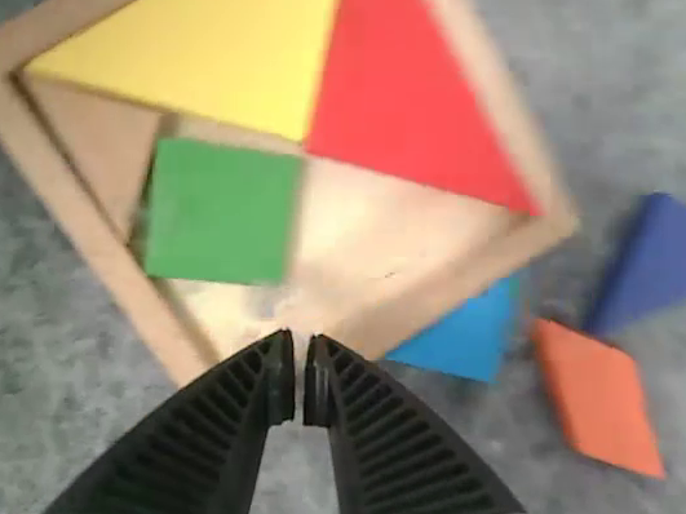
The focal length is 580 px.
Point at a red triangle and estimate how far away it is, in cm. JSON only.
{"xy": [407, 89], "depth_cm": 15.7}
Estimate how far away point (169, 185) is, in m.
0.149
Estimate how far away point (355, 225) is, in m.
0.166
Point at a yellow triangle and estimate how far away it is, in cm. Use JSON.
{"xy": [220, 38], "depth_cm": 14.6}
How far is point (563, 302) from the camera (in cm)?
18.3
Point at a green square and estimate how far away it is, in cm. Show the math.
Pixel: (220, 211)
Opposite edges: (144, 203), (292, 226)
Span in the image = √((292 - 144)² + (226 - 203)²) = 150 px
Physical span ≈ 3.8 cm
Depth = focal length × physical span / span in the image = 580 × 3.8 / 150 = 14.7 cm
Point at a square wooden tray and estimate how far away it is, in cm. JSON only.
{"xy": [3, 94], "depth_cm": 14.0}
